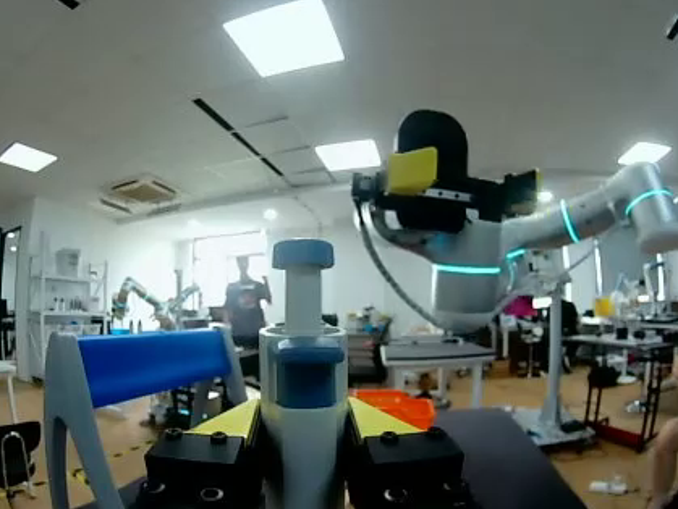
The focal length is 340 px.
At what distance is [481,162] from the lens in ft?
12.241

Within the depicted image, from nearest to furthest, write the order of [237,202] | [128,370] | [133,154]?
[128,370], [133,154], [237,202]

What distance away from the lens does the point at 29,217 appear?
10.680 feet

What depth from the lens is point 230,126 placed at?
276.9 cm

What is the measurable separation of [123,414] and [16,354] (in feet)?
7.824

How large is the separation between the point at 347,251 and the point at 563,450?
4468 mm

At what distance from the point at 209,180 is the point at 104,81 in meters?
2.131

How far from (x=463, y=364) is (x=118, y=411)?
2990 millimetres

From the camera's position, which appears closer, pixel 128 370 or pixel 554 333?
pixel 128 370

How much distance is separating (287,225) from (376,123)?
3179 millimetres

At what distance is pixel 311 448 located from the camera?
0.086 metres

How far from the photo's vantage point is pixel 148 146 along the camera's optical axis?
9.279 feet

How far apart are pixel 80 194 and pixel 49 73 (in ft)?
8.817

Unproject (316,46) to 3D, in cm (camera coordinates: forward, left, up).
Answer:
(182.7, 10.5, 128.3)

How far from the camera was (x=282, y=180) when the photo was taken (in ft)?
13.588

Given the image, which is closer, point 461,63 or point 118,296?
point 461,63

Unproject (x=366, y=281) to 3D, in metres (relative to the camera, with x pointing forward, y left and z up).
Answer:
(5.563, -0.450, -0.444)

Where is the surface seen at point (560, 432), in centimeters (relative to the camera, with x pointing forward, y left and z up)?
(183.0, -162.6, -121.4)

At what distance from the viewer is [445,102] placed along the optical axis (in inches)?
100.96

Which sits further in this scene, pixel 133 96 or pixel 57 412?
pixel 133 96

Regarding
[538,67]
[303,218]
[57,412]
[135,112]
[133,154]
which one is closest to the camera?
[57,412]

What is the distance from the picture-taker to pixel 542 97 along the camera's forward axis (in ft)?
7.619

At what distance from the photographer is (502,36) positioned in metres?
1.714
